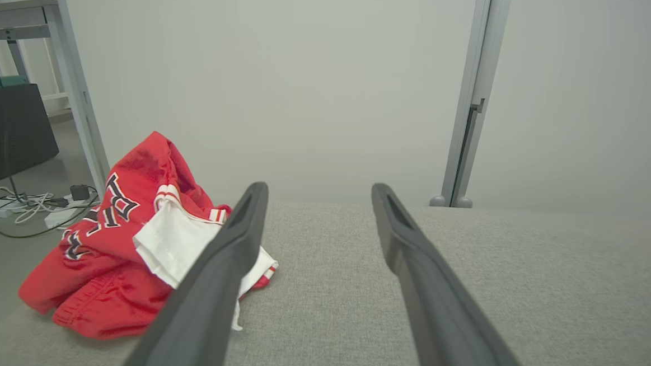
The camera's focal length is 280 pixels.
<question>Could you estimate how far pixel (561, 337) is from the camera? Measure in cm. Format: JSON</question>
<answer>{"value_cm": 22.8}</answer>
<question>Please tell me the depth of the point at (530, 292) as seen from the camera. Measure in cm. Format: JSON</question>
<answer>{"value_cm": 27.2}</answer>
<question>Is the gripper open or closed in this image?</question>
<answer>The gripper is open.</answer>
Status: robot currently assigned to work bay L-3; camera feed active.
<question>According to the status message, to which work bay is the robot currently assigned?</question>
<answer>The robot is currently assigned to work bay L-3.</answer>
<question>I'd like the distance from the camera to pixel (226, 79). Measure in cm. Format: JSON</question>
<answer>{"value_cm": 67.1}</answer>
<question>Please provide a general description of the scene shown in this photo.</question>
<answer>Two dark grey gripper fingers extend over a grey, textured surface in front of pale panels. A crumpled red garment with dark lettering and a piece of white fabric with it lie on the left. Farther back at the left edge, there are cables and a dark, boxy object.</answer>
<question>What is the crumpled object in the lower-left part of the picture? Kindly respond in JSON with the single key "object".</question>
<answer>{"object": "red garment with dark lettering"}</answer>
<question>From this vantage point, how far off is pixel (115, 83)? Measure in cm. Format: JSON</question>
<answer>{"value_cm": 70.3}</answer>
